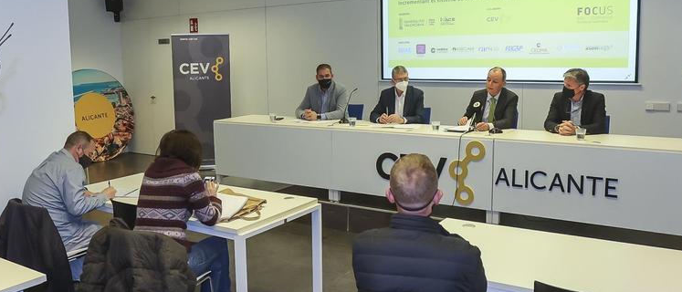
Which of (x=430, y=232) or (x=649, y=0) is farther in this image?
(x=649, y=0)

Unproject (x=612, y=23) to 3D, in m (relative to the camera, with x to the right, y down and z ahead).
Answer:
(2.54, -1.15, 5.65)

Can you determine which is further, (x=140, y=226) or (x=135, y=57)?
(x=135, y=57)

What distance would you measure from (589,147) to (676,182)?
0.56m

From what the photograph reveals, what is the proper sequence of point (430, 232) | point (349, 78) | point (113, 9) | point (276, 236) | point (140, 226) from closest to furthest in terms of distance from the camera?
point (430, 232)
point (140, 226)
point (276, 236)
point (349, 78)
point (113, 9)

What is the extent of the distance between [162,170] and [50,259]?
29.7 inches

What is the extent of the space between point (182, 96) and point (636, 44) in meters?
5.40

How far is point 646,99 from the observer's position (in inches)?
221

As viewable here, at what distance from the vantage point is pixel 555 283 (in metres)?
2.19

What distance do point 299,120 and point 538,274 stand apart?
3788mm

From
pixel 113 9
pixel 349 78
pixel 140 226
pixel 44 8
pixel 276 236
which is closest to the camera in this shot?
pixel 140 226

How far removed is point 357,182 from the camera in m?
5.08

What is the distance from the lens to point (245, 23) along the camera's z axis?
8.10m

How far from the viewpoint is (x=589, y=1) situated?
225 inches

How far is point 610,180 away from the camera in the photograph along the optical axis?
13.5 feet

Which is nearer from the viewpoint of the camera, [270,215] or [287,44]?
[270,215]

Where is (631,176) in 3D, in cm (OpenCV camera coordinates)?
(194, 20, 405)

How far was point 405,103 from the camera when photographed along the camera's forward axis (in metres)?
5.81

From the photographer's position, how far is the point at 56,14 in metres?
3.68

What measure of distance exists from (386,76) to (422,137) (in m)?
2.40

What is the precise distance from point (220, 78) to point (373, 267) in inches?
253

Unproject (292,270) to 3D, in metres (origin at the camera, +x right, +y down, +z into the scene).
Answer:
(-0.35, 0.89, 4.22)

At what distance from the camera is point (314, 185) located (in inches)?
211
